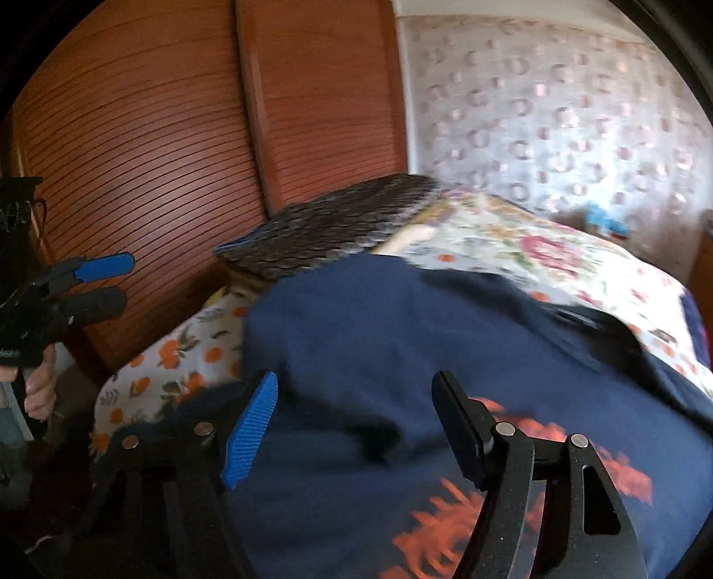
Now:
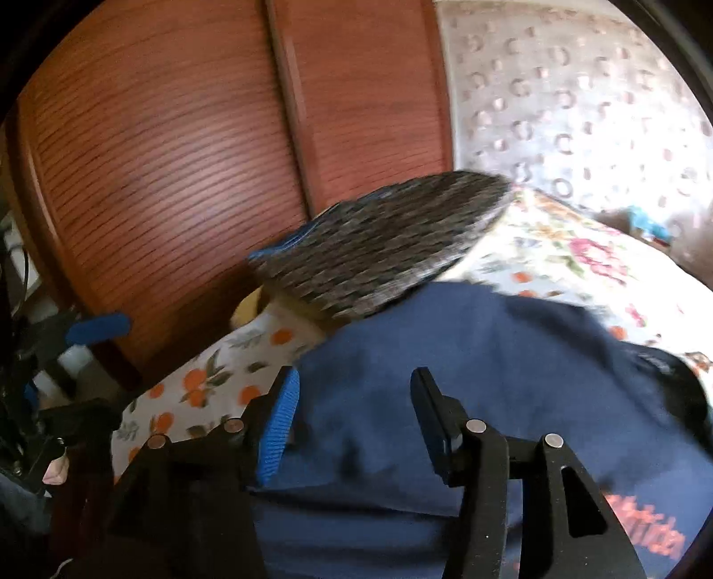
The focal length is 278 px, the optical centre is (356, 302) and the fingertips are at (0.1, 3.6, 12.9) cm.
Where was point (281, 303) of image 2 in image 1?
[240, 286]
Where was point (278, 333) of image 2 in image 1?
[239, 308]
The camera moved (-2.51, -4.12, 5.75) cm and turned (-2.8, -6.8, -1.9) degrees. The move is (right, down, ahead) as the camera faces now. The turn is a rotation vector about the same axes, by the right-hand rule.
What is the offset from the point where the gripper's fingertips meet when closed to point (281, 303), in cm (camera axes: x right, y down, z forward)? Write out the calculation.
Same point in image 1: (240, 286)
Lens distortion: small
With the camera's turn undone = (240, 286) rotated by (2.8, 6.8, 1.9) degrees = (277, 270)
Shift in y = 270 − 303 = -33 px
Pixels from centre = 270 − 302 = -32 px
Depth = (focal length × move down − pixels from centre × move ahead) ÷ shift = (278 × (-4.12) − (-32) × 5.75) ÷ (-33) = (-1145.36 − (-184)) ÷ (-33) = -961.36 ÷ (-33) = 29.1 cm
Right of the camera ≈ -8.0 cm
Down from the camera ≈ 0.1 cm
Offset = (right, down, depth) − fingertips = (-8.0, 0.1, 29.1) − (0.1, 3.6, 12.9) = (-8.1, -3.5, 16.2) cm
If I closed now, would that point be between the fingertips? no
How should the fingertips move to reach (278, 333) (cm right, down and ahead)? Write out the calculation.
Same point in image 1: (239, 308)
Lens distortion: small
With the camera's turn undone = (239, 308) rotated by (2.8, 6.8, 1.9) degrees = (276, 291)
Shift in y = 291 − 333 = -42 px
Pixels from centre = 291 − 302 = -11 px
Depth = (focal length × move down − pixels from centre × move ahead) ÷ shift = (278 × (-4.12) − (-11) × 5.75) ÷ (-42) = (-1145.36 − (-63.25)) ÷ (-42) = -1082.11 ÷ (-42) = 25.8 cm
Right of the camera ≈ -7.4 cm
Down from the camera ≈ 3.0 cm
Offset = (right, down, depth) − fingertips = (-7.4, 3.0, 25.8) − (0.1, 3.6, 12.9) = (-7.5, -0.6, 12.9) cm
If I closed now, would that point be between the fingertips? no
